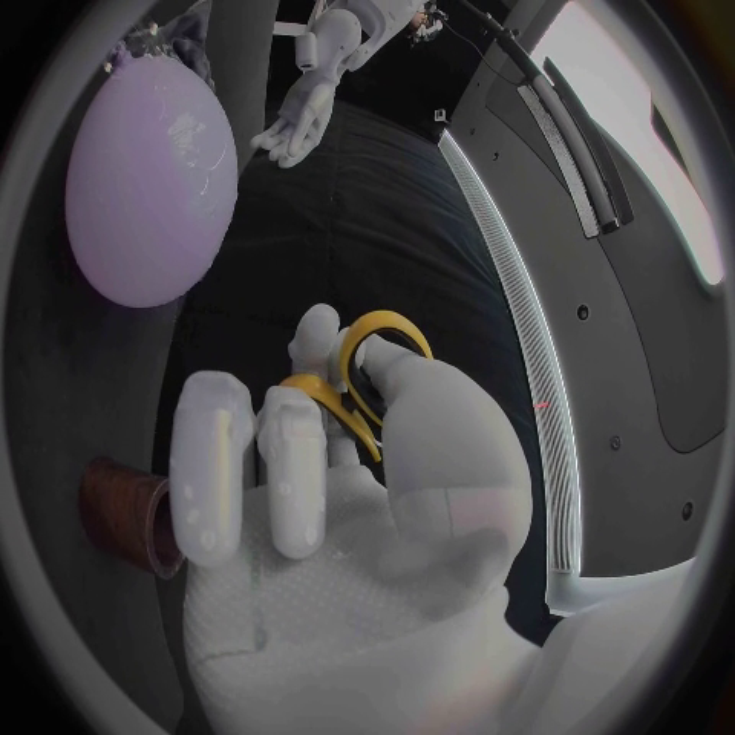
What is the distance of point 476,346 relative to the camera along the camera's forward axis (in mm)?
1028

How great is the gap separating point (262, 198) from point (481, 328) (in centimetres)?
130.6

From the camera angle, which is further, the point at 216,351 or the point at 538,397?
the point at 538,397

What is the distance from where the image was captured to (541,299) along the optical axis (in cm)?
103.4

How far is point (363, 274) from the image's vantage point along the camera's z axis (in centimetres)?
86.7

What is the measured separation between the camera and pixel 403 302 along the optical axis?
906mm

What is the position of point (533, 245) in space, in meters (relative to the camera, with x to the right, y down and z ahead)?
(1.211, -0.681, 1.063)

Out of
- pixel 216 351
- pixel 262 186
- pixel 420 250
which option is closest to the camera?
pixel 216 351

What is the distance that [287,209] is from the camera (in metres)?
0.831

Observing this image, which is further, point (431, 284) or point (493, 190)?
point (493, 190)

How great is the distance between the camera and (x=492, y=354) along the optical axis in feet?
3.497

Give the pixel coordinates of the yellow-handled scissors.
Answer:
(360, 382)

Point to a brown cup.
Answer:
(124, 515)

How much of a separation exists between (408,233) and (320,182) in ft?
1.808

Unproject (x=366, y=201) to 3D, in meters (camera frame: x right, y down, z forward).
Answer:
(0.029, -0.763, 1.052)

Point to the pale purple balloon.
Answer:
(150, 176)

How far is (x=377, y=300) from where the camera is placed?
85.2 cm

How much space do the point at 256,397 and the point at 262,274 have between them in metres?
0.374

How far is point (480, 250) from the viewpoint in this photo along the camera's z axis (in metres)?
1.392

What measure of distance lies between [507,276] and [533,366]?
57.7cm
